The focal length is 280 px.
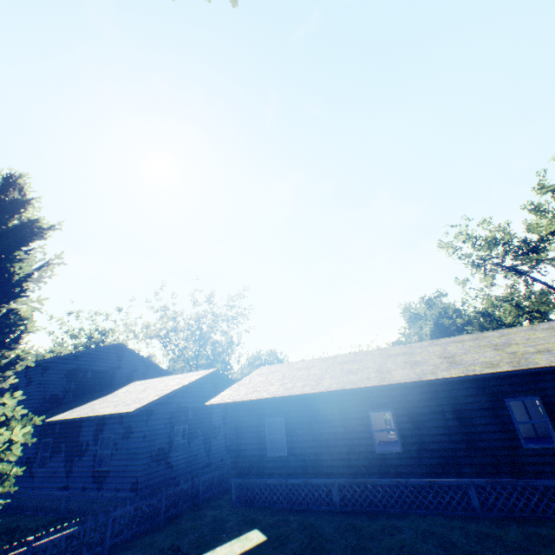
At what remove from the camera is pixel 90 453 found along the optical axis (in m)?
14.5

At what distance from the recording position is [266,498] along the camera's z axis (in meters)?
13.7

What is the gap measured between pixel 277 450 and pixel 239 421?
5556mm

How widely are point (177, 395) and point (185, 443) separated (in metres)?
2.70

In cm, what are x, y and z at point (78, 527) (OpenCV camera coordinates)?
(-651, 818, 908)

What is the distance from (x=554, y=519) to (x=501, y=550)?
308cm

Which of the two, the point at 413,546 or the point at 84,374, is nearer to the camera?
the point at 413,546

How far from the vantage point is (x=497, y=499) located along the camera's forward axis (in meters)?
10.9

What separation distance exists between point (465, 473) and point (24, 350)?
17.9m

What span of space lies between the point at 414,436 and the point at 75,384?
22446mm

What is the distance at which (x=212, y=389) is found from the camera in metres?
18.9

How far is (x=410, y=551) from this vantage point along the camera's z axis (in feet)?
25.9

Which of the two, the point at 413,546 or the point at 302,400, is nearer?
the point at 413,546

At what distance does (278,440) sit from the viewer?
18359mm

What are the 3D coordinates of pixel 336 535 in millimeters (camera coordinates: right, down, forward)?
(1983, 8614, 9266)

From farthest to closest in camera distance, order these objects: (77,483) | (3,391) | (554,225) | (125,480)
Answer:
(554,225) → (3,391) → (77,483) → (125,480)

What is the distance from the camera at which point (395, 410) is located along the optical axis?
38.1 ft

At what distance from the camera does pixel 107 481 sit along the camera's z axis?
44.1 feet

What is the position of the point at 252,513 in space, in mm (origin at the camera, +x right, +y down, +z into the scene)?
(-1059, 10126, 11891)

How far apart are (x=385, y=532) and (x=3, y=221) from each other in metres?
19.6

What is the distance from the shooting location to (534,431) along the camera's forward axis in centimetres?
1677

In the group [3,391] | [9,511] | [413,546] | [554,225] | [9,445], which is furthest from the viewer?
[554,225]

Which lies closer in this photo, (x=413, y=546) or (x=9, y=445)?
(x=413, y=546)
